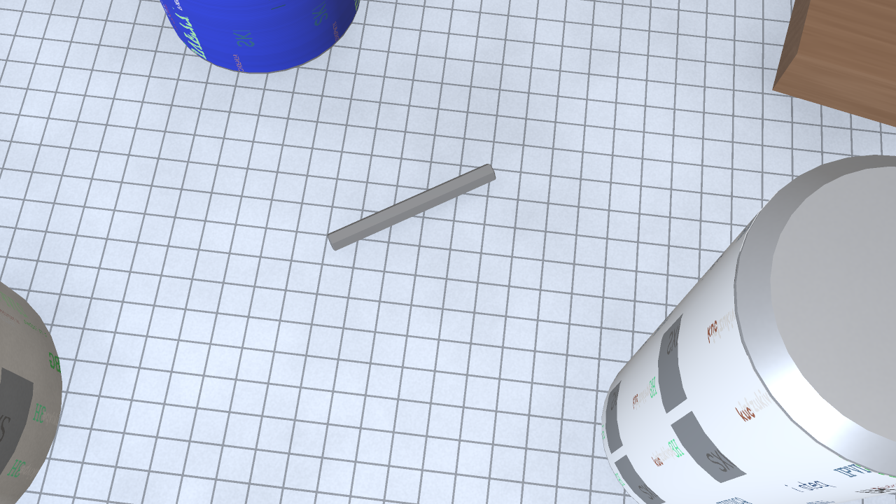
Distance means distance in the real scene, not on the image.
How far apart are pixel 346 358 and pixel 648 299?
3.66 inches

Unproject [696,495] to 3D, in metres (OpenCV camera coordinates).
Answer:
(0.056, 0.055, 0.210)

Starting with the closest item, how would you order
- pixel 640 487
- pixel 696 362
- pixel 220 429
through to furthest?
pixel 696 362 → pixel 640 487 → pixel 220 429

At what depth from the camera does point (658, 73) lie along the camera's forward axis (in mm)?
307

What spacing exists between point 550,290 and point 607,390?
0.035 meters

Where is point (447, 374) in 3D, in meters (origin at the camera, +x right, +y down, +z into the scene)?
(0.000, 0.036, 0.272)

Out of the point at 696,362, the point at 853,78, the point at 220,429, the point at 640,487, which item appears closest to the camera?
the point at 696,362

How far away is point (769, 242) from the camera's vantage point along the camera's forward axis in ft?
0.476

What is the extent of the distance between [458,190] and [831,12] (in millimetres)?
129

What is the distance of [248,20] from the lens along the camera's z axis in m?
0.272

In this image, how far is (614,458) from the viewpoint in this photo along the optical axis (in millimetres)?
251

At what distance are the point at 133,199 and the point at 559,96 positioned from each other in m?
0.141

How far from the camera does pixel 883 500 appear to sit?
0.262 metres

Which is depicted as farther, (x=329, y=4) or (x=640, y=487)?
(x=329, y=4)

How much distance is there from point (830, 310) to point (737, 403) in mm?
23

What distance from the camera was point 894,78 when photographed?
28.2 centimetres

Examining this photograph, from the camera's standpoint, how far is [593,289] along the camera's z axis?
11.10 inches

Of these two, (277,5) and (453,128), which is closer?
(277,5)

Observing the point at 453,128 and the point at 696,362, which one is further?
the point at 453,128

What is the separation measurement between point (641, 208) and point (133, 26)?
0.588 feet

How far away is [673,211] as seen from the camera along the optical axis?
0.291 meters

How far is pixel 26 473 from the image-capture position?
249 millimetres

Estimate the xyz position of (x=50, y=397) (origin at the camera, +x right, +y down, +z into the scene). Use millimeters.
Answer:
(-110, 40, 254)
